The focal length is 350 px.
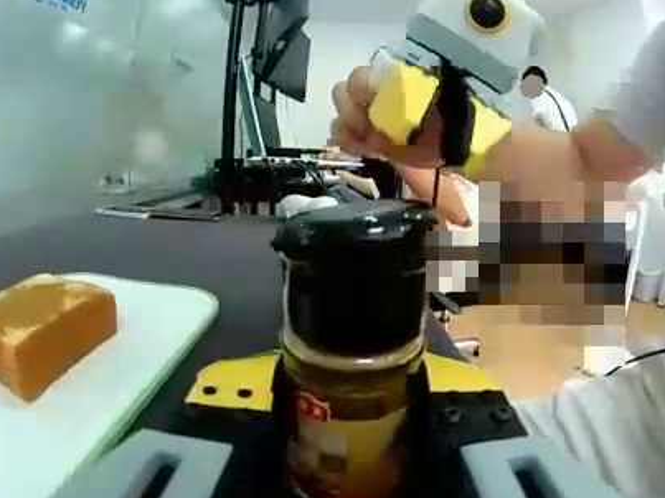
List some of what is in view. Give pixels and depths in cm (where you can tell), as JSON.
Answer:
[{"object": "white cutting board", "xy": [14, 424]}, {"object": "pepper jar", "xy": [352, 353], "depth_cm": 8.0}, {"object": "toast slab", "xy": [37, 328]}]

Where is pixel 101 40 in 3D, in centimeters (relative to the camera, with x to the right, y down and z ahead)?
(-64.8, -55.2, 67.5)

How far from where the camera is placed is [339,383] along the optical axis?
0.080 metres

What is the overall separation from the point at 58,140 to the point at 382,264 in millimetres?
888

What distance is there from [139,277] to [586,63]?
3541 mm

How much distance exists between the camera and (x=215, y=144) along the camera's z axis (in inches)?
72.68

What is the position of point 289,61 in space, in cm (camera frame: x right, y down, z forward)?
(-20.9, -88.5, 148.1)

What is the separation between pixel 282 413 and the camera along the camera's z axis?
9.4 cm

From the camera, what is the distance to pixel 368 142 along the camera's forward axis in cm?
24.2

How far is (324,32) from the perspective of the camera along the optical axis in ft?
10.198

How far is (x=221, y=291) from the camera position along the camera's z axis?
0.321 m

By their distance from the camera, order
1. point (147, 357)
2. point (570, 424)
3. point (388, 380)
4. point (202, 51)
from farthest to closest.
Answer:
point (202, 51)
point (570, 424)
point (147, 357)
point (388, 380)

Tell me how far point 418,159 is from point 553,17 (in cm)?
349.3

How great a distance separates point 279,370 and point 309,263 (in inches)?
1.79

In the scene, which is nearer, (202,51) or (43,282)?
(43,282)

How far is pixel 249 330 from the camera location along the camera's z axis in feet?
0.816

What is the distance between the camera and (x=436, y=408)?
0.264ft

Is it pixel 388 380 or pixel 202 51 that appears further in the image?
pixel 202 51
